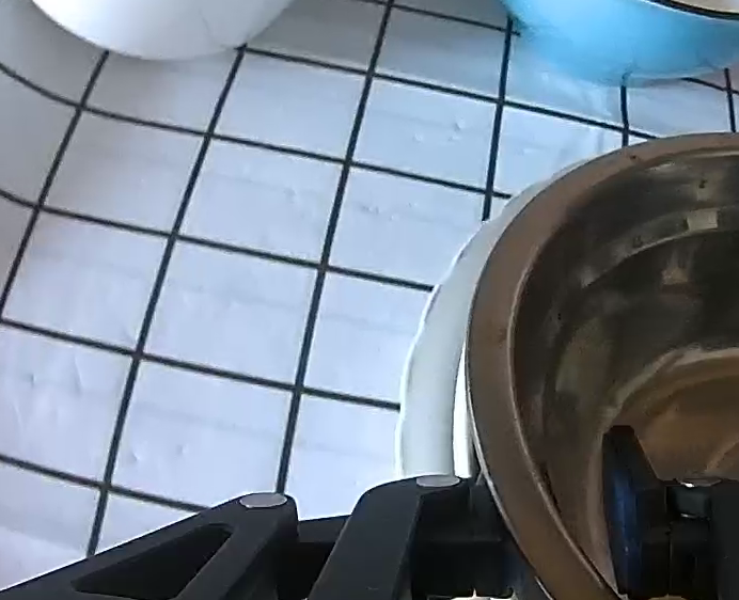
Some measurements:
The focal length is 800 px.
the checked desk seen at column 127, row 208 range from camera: 244 mm
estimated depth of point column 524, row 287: 144 mm
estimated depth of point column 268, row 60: 275 mm
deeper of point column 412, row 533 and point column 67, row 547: point column 67, row 547
